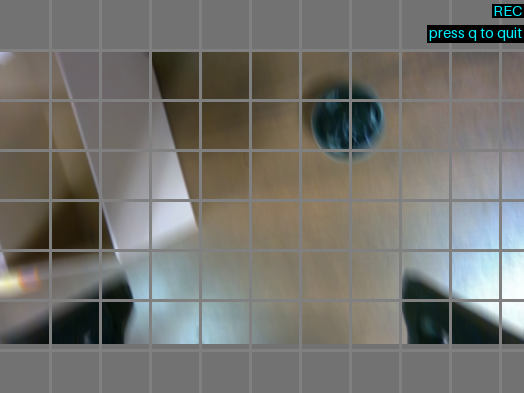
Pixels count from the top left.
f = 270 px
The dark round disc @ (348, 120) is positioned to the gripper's right.
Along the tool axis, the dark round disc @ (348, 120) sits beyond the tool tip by 13.1 cm.
